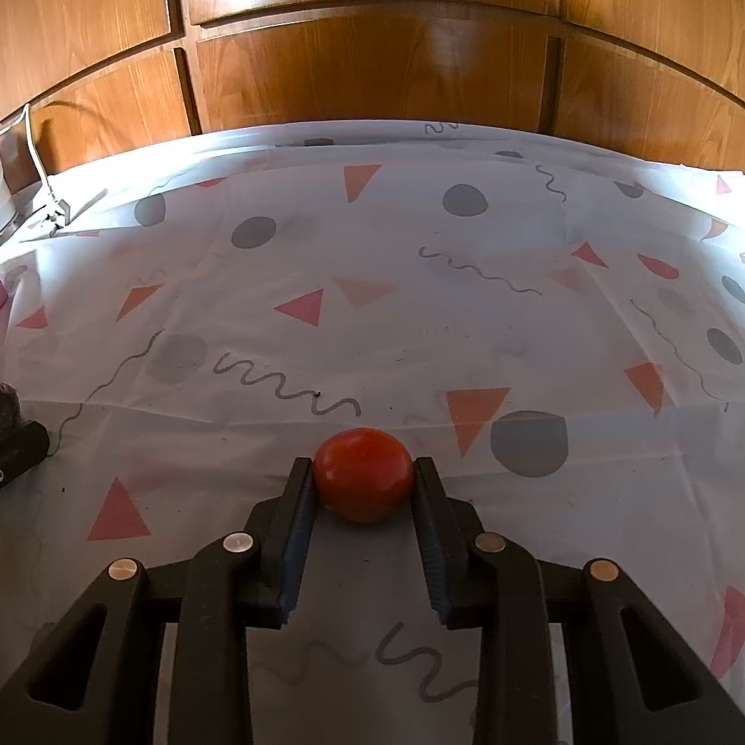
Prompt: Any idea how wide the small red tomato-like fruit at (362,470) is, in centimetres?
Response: Measured across, the small red tomato-like fruit at (362,470) comes to 2.9 centimetres.

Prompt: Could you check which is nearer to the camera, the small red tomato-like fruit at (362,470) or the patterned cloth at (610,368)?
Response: Of the patterned cloth at (610,368) and the small red tomato-like fruit at (362,470), the one nearer the lens is the small red tomato-like fruit.

